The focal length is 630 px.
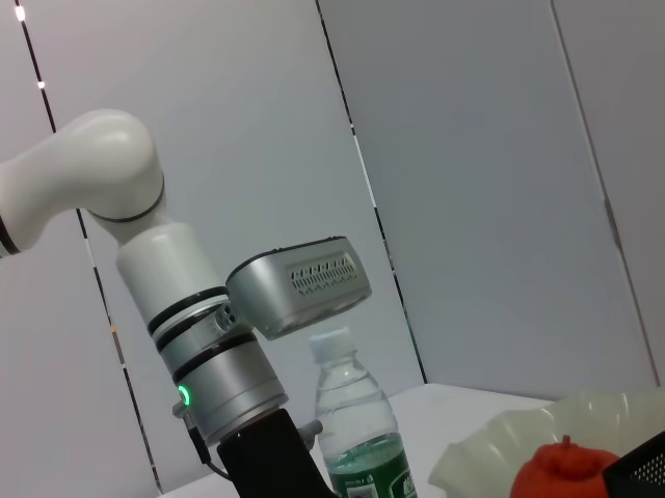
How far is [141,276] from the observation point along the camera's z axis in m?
0.40

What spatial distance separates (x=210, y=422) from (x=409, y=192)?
567 millimetres

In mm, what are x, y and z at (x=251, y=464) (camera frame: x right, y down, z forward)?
(-50, 122, 360)

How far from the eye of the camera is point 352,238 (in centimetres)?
94.8

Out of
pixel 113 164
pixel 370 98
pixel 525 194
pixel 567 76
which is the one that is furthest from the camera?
pixel 370 98

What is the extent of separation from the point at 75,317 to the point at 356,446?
497 mm

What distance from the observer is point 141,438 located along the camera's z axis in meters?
0.82

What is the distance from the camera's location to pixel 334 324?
927 millimetres

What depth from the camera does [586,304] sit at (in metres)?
0.65

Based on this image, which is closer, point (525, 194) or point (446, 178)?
point (525, 194)

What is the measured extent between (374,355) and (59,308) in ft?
1.44

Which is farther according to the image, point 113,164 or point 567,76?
point 567,76

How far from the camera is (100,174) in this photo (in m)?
0.38

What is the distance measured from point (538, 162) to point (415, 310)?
351mm

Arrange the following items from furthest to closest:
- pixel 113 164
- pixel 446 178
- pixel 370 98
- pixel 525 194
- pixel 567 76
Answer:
pixel 370 98
pixel 446 178
pixel 525 194
pixel 567 76
pixel 113 164

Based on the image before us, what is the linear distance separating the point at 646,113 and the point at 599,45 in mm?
77

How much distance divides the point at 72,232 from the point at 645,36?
2.218 ft

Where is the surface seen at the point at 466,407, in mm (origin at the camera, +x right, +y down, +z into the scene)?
(159, 198, 796)

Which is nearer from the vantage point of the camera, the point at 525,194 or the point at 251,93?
the point at 525,194

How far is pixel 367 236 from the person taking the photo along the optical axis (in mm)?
957

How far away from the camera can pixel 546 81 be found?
62.6cm

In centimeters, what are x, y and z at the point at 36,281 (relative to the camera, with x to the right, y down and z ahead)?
(-37.6, 3.9, 79.0)

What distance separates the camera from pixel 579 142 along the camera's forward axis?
61.0 centimetres
